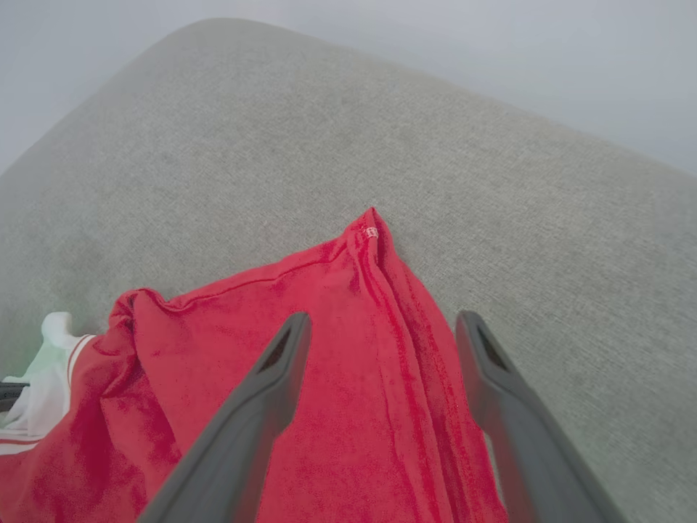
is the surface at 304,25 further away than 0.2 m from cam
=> Yes
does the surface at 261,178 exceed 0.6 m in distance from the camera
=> No
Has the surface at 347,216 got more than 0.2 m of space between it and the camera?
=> Yes
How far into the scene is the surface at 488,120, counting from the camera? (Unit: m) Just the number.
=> 0.282
